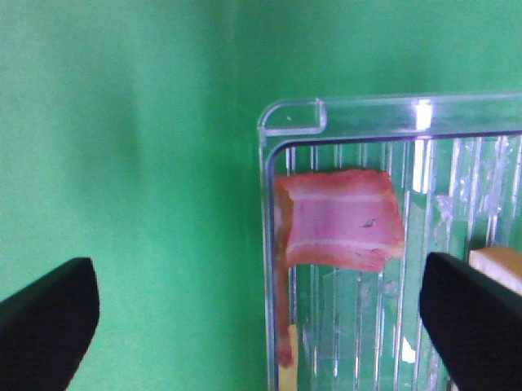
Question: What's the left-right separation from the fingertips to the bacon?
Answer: 1.5 in right

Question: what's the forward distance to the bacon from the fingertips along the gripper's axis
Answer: 2.6 in

